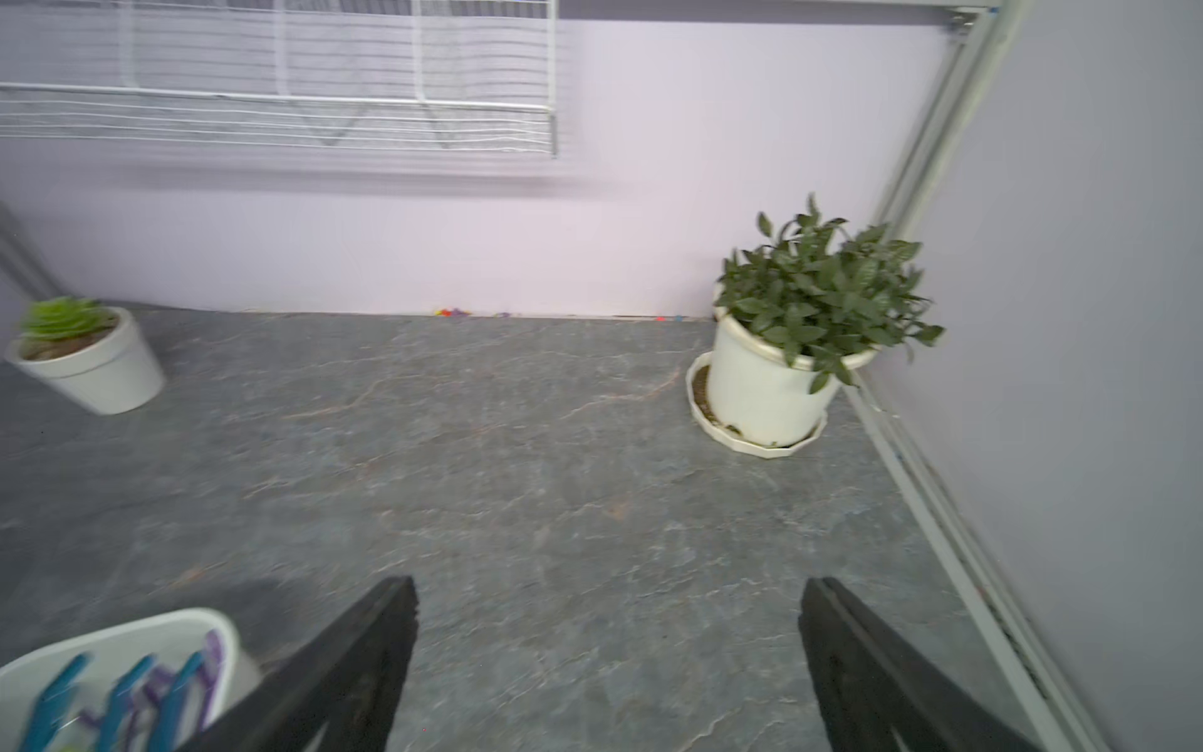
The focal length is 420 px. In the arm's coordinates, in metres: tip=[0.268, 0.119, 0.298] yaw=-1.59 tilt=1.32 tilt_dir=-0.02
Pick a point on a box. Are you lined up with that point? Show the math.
Box: at (130, 636)
Spot straight below the gripper: below the image
Offset right in the image ≈ -0.326 m
Offset up in the image ≈ 0.065 m
Image right, in the arm's axes = (cos(yaw), sin(yaw)) = (cos(-1.59), sin(-1.59)) = (-0.019, -1.000)
Image up, in the arm's axes = (-sin(yaw), cos(yaw)) = (1.000, -0.019)
Move = offset right × image right + offset up × image up = -0.326 × (-0.019, -1.000) + 0.065 × (1.000, -0.019) = (0.071, 0.325) m
New position = tip + move = (0.268, 0.119) + (0.071, 0.325) = (0.339, 0.444) m
Distance to move = √(0.071² + 0.325²) = 0.333 m
Lined up (within 0.02 m)? 0.333 ≥ 0.02, so no
